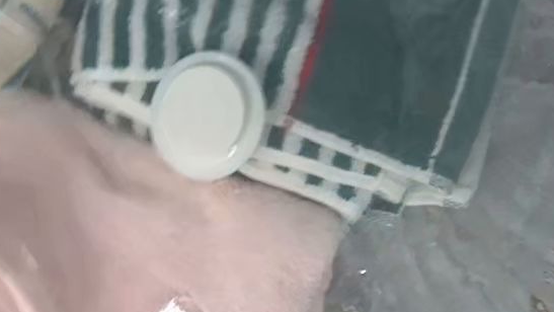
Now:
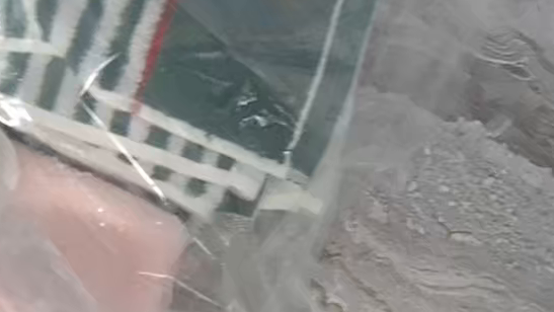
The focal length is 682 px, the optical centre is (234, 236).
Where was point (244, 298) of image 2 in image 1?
[392, 280]
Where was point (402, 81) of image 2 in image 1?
[547, 71]
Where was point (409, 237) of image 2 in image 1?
[552, 220]
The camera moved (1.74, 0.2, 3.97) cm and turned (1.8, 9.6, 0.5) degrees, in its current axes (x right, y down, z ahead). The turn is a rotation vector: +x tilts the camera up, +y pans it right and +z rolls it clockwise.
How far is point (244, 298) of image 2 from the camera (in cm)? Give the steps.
Same point in image 1: (392, 280)
Lens distortion: small
Without the rotation = (392, 280) rotated by (-1.8, -9.6, -0.5) degrees = (276, 299)
Disparity in x = 276 - 244 = 32 px
Pixels from centre = 276 - 234 = 42 px
Depth = (focal length * move right - pixels from centre * move ahead) / disparity = (682 * 1.74 - 42 * 3.97) / 32 = (1186.68 - 166.74) / 32 = 1019.94 / 32 = 31.9 cm
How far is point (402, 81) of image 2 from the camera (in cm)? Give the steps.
Same point in image 1: (547, 71)
Lens distortion: small, but non-square pixels can throw off triangulation
Estimated depth: about 34.3 cm
